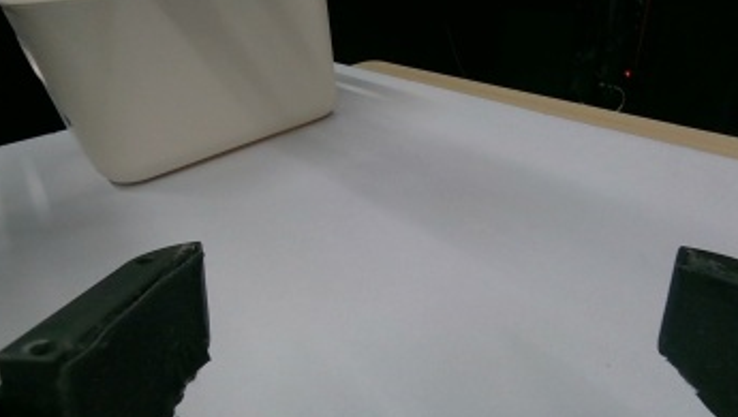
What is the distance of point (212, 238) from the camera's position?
1.073 feet

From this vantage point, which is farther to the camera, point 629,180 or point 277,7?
point 277,7

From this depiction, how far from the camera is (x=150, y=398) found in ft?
0.237

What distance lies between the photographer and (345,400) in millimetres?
202

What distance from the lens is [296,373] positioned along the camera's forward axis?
0.219 metres

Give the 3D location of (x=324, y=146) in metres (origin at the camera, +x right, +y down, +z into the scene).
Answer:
(-0.042, -0.058, 0.440)

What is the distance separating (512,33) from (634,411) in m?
1.446

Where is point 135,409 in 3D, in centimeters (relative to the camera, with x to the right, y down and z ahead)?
(-3.4, 3.0, 6.8)

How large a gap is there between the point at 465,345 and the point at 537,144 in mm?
236

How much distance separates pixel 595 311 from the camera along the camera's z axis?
9.00 inches

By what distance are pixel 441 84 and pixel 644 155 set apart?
11.96 inches

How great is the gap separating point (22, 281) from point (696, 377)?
0.366 metres

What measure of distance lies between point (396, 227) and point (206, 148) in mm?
212

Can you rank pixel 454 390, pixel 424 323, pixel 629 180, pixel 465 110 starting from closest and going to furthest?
1. pixel 454 390
2. pixel 424 323
3. pixel 629 180
4. pixel 465 110

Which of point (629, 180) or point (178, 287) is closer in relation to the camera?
point (178, 287)

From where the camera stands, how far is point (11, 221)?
38.2 centimetres

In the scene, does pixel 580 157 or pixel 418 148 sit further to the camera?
pixel 418 148

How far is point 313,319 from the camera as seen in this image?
0.248m

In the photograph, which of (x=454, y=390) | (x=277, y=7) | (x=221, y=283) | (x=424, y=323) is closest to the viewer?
(x=454, y=390)

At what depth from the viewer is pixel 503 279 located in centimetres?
25.7

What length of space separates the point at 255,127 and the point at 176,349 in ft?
1.274

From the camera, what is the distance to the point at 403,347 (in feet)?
0.736

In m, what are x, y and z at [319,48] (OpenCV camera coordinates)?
(-0.047, -0.154, 0.452)
